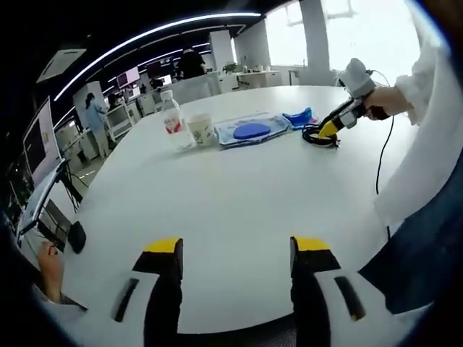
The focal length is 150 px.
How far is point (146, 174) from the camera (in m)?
0.354
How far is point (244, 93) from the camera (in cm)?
93.5
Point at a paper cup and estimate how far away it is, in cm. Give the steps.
Pixel: (200, 123)
Opposite edges: (191, 132), (213, 127)
Span in the image = sqrt((213 - 191)^2 + (132 - 127)^2) = 23 px
True span: about 5.9 cm
Distance = focal length * true span / span in the image = 150 * 5.9 / 23 = 38.5 cm
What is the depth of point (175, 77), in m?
2.788
